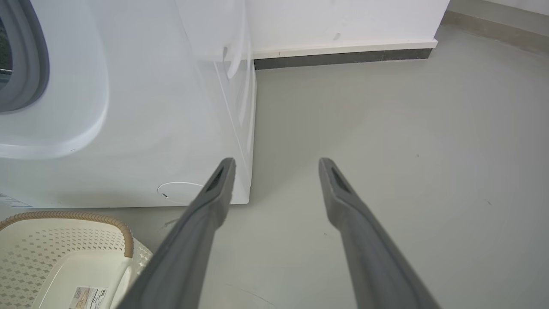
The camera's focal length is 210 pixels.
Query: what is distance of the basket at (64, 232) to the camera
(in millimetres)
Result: 388 millimetres
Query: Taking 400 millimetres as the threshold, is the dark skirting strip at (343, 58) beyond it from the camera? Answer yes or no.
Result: yes
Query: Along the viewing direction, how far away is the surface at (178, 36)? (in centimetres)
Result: 18.4 centimetres
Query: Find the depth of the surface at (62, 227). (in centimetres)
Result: 37.2 centimetres
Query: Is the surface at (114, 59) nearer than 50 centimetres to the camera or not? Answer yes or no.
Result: yes
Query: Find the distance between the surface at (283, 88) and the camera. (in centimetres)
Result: 77.2 centimetres
